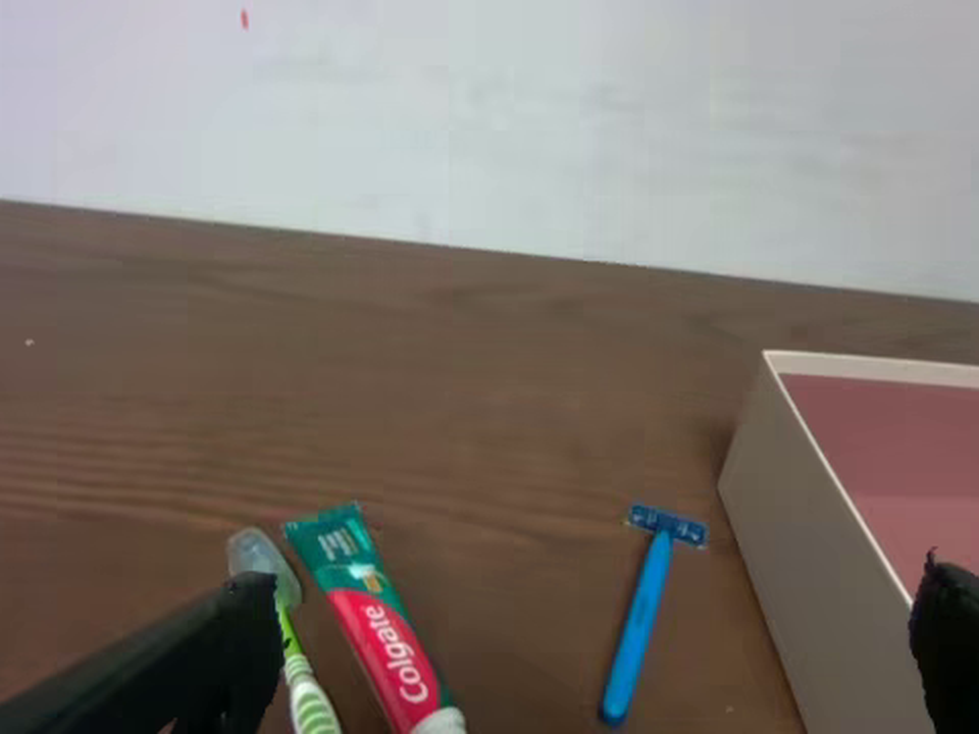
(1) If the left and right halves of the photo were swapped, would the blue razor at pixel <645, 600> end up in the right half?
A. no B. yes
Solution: A
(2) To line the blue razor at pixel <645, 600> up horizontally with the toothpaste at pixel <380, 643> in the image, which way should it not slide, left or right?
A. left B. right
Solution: B
